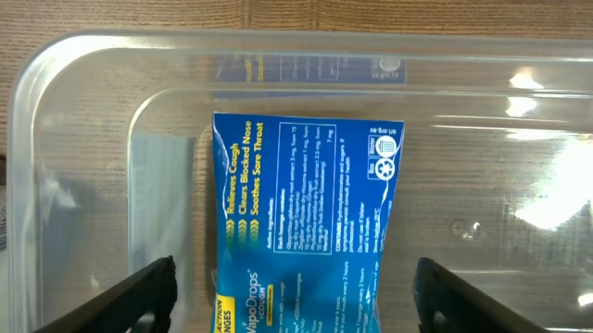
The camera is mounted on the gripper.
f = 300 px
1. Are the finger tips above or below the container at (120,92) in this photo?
below
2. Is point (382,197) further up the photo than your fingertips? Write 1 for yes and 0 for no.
1
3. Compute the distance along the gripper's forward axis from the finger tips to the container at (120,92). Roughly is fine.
10 cm
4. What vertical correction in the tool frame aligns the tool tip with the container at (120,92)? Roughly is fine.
up: 4 cm
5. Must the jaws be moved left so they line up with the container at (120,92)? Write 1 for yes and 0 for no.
1
